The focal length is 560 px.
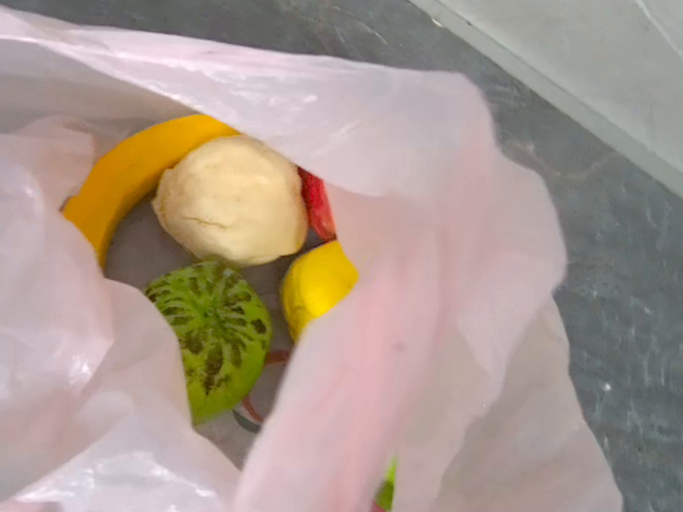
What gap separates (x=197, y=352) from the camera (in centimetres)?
24.8

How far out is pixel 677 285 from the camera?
1.407ft

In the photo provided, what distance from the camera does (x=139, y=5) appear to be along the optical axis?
0.35m

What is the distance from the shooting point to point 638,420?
0.39 meters

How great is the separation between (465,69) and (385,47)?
0.06 metres

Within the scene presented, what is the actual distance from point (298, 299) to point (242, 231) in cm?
4.4

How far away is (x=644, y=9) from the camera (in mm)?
383

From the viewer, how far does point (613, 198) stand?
0.43 meters

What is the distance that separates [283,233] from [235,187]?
0.110 feet

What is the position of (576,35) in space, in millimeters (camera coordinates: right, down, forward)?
(167, -150, 418)

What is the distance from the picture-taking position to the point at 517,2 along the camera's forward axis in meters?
0.42

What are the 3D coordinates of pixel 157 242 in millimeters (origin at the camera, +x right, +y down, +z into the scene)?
(-110, -7, 319)

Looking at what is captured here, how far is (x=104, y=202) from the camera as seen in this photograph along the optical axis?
0.28 meters

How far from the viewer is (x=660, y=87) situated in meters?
0.42

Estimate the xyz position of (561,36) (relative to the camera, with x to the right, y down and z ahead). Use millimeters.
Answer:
(159, -152, 424)

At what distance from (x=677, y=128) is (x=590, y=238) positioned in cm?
11.6
